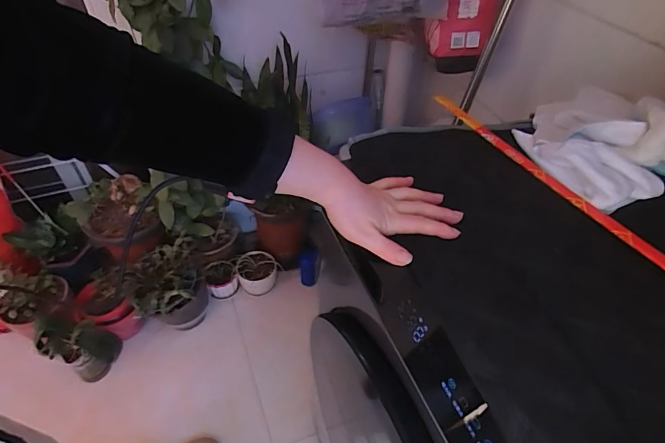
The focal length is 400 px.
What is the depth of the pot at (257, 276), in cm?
137.4
